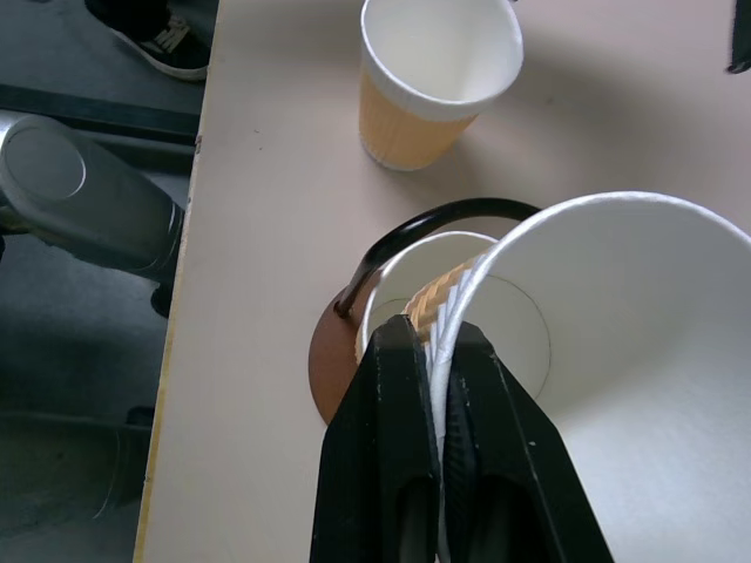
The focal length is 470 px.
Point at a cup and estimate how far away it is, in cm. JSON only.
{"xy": [439, 58], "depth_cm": 25.0}
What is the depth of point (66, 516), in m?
0.374
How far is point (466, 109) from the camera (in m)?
0.209
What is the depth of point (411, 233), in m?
0.136
